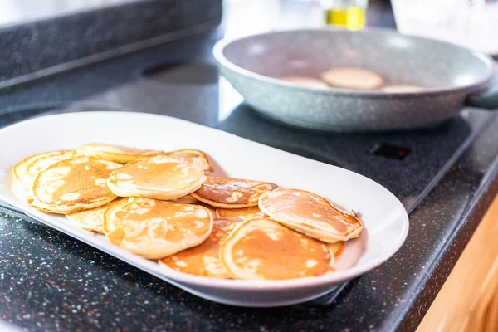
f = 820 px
the stack of pancake at (189, 211) length: 293mm
line length the pancake at (274, 252) to the stack of pancake at (189, 211): 91mm
the pancake at (274, 252) tip-to-tip length: 89mm
